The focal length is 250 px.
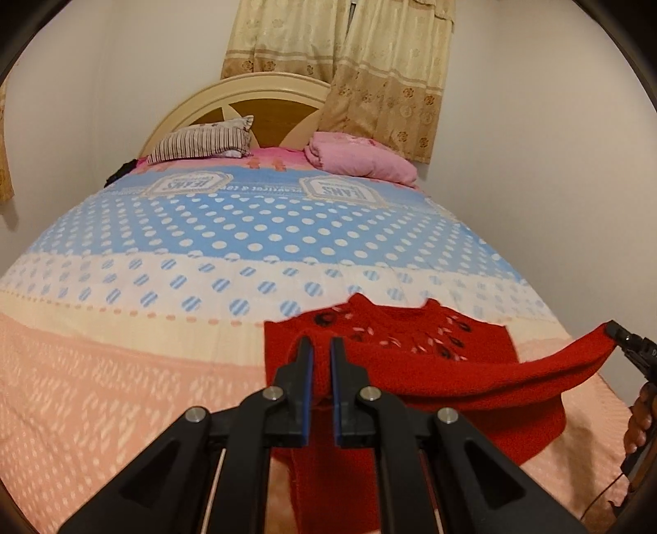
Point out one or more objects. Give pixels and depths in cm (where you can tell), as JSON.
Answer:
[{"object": "red band", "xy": [534, 376]}, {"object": "striped pillow", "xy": [201, 142], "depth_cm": 113.8}, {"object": "bed", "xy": [123, 390], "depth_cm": 20.6}, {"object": "red knitted sweater", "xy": [427, 341], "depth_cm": 34.8}, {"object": "folded pink blanket", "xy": [361, 162], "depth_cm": 113.0}, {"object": "white wall", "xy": [554, 185]}]

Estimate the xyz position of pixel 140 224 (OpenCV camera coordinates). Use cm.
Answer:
(-46.5, -14.4, 51.4)

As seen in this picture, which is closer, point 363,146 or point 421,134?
point 363,146

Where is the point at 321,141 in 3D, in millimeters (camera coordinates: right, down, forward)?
(3, -790, 1278)

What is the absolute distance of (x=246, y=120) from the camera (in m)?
1.310

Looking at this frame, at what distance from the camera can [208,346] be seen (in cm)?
28.9

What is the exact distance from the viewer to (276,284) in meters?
0.404

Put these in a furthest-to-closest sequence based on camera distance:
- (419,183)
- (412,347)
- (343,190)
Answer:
(419,183) → (343,190) → (412,347)

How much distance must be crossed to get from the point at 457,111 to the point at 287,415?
2.162 m

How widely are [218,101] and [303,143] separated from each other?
652mm

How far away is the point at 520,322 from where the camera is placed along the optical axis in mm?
424

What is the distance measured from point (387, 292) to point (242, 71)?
64.48 inches

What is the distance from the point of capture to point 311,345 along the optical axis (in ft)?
0.381

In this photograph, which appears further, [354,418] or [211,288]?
[211,288]

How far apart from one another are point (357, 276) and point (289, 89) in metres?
1.453

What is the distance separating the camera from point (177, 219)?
552 mm

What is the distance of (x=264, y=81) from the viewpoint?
1.188m

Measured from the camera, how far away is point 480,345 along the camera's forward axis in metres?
0.352
